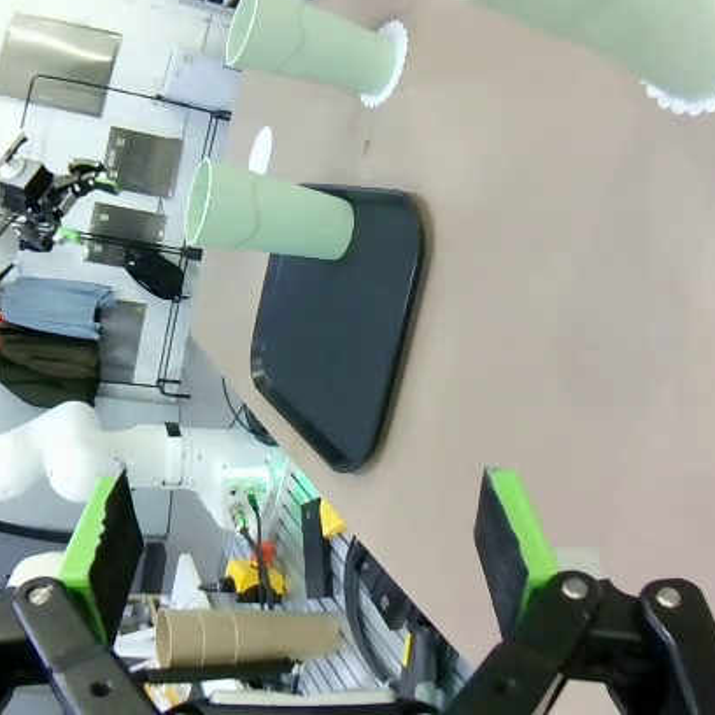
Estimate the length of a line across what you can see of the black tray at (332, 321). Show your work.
Physical size ≈ 26.2 cm
Edges: (308, 440), (362, 189)
Size in the image = √((362 − 308)² + (440 − 189)²) = 257 px
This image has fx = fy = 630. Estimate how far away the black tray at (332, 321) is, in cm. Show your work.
Depth = focal length × physical size / size in the image = 630 × 26.2 / 257 = 64.2 cm
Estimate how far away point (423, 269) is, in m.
0.519
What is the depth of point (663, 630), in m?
0.077
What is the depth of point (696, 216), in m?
0.285
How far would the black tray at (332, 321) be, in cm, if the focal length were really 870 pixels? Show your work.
Depth = focal length × physical size / size in the image = 870 × 26.2 / 257 = 88.7 cm
